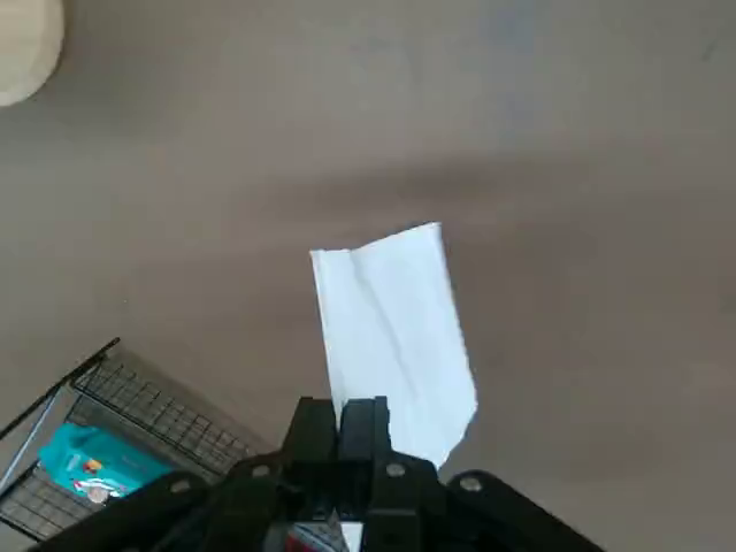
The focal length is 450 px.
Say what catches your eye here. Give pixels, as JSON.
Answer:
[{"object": "white tissue", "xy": [390, 331]}]

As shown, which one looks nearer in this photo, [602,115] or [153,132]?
[602,115]

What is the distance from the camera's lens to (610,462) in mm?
386

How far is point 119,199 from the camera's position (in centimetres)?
34.7

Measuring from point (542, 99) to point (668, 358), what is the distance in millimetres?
225

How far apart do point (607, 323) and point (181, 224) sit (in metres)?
0.342

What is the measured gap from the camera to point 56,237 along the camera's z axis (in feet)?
1.192

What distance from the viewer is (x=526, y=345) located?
0.355 meters

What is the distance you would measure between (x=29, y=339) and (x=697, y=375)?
0.573 metres

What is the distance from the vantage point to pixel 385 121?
308 mm

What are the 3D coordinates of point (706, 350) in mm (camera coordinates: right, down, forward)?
(260, 54, 342)

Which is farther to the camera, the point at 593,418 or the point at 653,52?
the point at 593,418

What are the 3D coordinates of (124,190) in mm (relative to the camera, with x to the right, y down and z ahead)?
(-192, -70, 344)

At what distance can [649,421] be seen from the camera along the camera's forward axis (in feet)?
1.208

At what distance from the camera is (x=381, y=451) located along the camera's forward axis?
11.2cm

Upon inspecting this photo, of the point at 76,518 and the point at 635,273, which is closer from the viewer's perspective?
the point at 635,273

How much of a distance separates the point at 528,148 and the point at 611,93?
0.199 feet

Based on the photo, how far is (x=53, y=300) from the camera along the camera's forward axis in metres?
0.385
